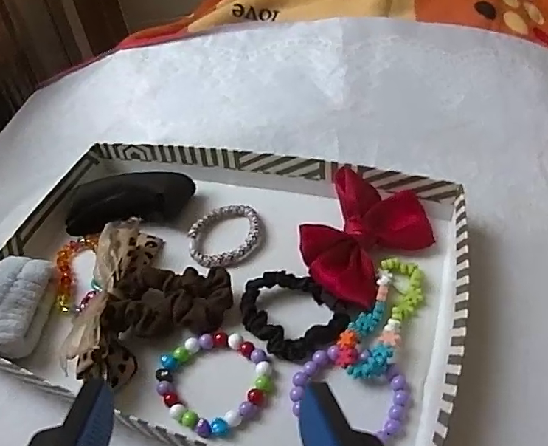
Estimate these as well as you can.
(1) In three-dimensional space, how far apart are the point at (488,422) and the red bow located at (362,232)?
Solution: 14.8 centimeters
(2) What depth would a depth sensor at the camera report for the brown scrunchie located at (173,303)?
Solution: 28.1 centimeters
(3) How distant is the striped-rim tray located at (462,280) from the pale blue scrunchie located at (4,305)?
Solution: 29.9 centimeters
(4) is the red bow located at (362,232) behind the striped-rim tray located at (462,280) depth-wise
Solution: yep
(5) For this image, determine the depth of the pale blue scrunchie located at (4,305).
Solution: 26.5 centimeters
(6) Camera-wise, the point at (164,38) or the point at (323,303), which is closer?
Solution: the point at (323,303)
